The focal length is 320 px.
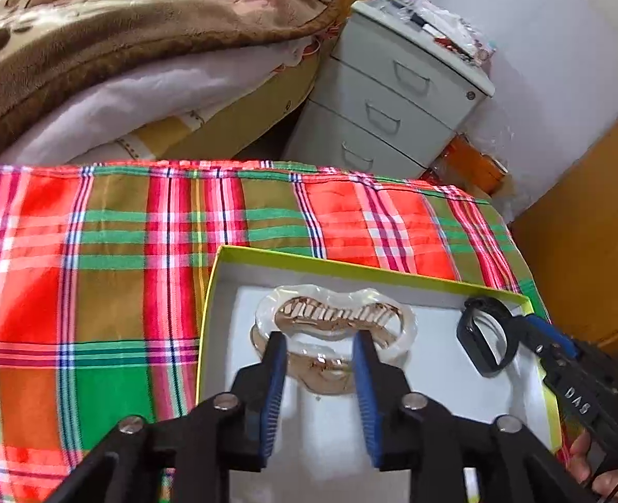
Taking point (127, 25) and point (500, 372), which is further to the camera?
point (127, 25)

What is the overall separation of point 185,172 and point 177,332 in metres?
0.116

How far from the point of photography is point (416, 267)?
0.250 m

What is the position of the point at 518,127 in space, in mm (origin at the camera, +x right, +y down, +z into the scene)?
(833, -506, 1003)

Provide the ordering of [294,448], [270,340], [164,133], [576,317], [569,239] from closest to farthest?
[270,340] → [294,448] → [164,133] → [576,317] → [569,239]

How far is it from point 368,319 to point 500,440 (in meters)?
0.111

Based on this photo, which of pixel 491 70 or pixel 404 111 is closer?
pixel 404 111

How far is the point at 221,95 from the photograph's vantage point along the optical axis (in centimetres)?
45.0

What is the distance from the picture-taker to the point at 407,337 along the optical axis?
16.7cm

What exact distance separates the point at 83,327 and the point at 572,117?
148.7cm

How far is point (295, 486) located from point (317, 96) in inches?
33.52

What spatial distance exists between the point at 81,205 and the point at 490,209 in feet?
1.451

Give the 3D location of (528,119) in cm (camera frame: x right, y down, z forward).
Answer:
(86.8, -53.3, 96.2)

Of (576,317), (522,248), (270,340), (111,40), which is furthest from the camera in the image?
(522,248)

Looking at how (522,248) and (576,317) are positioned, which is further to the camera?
(522,248)

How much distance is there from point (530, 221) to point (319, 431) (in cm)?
140.0

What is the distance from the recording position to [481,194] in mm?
1032

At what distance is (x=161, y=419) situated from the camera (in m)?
0.130

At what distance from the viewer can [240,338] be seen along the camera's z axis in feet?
0.552

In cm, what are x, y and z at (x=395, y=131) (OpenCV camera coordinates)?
(22.8, -32.1, 78.7)

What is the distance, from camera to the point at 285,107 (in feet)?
2.405

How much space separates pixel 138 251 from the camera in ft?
0.556

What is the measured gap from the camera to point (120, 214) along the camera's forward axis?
17.4cm
